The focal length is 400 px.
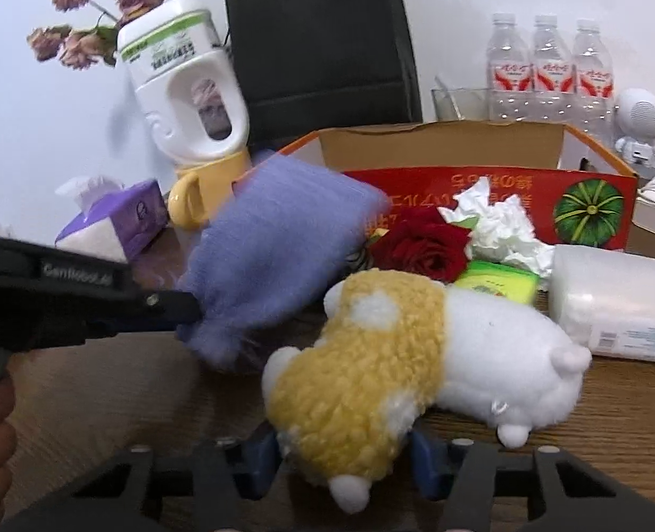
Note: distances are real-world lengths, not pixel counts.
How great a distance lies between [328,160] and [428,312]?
422 millimetres

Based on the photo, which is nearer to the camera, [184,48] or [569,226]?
[569,226]

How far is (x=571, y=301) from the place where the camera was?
168mm

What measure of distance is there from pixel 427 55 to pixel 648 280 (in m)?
0.506

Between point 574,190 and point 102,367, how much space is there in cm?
36.9

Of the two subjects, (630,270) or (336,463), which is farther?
(630,270)

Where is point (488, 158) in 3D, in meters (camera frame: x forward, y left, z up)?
(0.456, -0.197, 0.140)

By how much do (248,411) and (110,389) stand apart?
11.3 cm

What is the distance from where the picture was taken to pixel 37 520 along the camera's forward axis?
0.045 metres

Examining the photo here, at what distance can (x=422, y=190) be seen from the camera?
0.922ft

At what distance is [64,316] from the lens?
0.132m

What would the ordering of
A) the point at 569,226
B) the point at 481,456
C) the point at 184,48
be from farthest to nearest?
the point at 184,48
the point at 569,226
the point at 481,456

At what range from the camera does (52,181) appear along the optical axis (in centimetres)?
100.4

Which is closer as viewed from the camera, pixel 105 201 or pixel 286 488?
pixel 286 488

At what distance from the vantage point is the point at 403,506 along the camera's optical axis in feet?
0.433

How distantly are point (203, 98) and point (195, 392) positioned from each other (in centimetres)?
36.3

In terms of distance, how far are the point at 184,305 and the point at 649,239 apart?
1.230ft

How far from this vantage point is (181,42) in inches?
14.60

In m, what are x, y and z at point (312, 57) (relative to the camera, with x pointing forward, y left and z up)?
(0.503, 0.024, 0.295)

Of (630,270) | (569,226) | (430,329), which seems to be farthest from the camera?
(569,226)

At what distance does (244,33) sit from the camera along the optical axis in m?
0.516

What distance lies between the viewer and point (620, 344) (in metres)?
0.158

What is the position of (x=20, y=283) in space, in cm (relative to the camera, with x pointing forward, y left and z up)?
(11.1, 11.0, -0.1)
